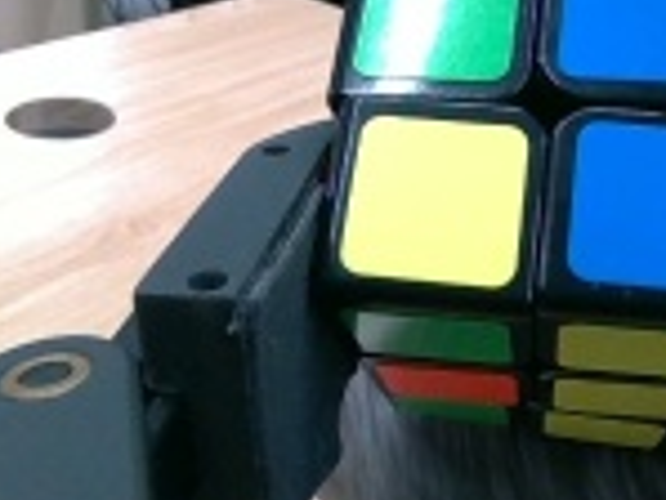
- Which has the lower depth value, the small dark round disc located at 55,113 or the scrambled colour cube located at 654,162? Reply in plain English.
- The scrambled colour cube, it seems.
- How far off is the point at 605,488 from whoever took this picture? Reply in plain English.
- 147 mm.
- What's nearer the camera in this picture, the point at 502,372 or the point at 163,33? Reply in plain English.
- I'd say the point at 502,372.
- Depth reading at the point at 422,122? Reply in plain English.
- Somewhere near 91 mm.
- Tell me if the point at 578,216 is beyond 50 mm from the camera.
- Yes
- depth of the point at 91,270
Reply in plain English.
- It's 395 mm away.
